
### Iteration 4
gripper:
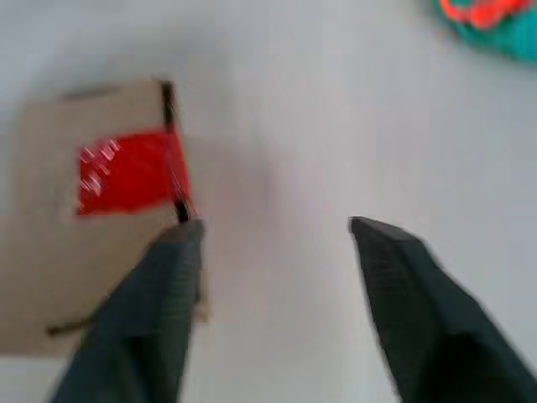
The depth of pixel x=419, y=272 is 66 millimeters.

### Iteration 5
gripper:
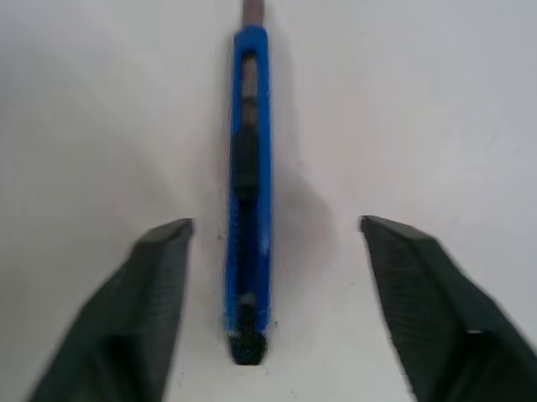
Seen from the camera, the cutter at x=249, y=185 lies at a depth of 106 millimeters.
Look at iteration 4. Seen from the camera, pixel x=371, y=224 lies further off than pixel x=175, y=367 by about 24 millimeters.
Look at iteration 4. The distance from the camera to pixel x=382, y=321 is 78 millimeters.
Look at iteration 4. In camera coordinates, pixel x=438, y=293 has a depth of 62 millimeters.
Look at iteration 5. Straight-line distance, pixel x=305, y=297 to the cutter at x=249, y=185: 42 millimeters.
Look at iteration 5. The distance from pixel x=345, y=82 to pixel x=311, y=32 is 26 millimeters.
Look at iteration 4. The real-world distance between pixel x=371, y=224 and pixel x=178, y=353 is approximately 59 millimeters.
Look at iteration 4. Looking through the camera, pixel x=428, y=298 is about 62 millimeters away.
